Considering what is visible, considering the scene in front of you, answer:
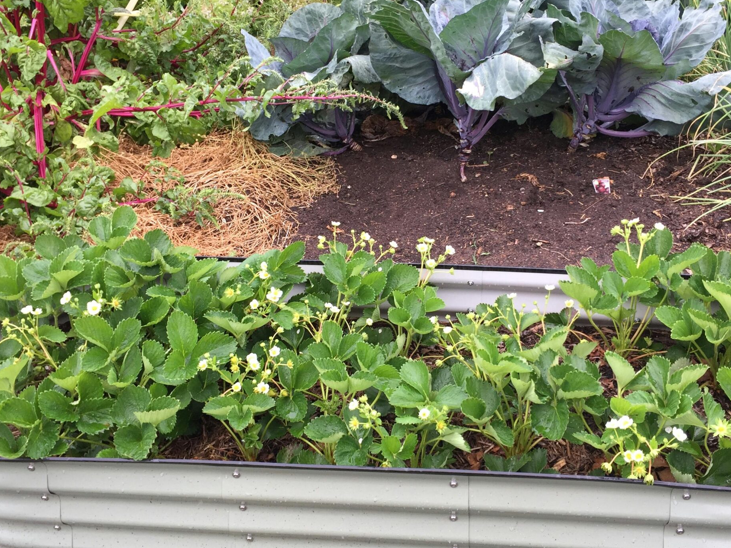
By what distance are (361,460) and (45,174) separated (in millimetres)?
1578

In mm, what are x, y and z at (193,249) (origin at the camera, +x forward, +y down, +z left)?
(1776, -60, 410)

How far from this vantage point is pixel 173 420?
1460 millimetres

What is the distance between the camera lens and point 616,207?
2.45 meters

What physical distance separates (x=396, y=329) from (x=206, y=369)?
0.49m

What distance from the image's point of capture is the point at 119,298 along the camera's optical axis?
1677 millimetres

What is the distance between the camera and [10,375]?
1.46m

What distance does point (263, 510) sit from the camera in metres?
1.40

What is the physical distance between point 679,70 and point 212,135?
1.78 metres

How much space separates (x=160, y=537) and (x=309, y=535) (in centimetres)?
30

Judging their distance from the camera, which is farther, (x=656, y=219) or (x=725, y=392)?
(x=656, y=219)

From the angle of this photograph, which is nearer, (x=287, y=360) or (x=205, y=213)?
(x=287, y=360)

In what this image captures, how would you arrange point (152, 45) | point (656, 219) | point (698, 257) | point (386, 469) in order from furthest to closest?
point (152, 45) → point (656, 219) → point (698, 257) → point (386, 469)

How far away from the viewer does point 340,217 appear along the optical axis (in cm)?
255

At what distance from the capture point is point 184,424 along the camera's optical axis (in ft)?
5.26

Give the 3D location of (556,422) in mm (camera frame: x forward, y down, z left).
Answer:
(1393, 280, -363)

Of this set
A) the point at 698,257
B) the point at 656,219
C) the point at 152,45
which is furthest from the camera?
the point at 152,45

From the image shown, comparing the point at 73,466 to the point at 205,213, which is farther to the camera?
the point at 205,213

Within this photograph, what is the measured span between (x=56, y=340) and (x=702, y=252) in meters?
1.41

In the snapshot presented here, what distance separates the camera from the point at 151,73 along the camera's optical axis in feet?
10.0

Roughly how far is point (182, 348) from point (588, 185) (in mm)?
1638

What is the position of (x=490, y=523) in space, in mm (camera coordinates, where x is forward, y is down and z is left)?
(1330, 449, -225)

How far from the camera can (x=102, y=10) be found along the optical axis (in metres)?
2.79
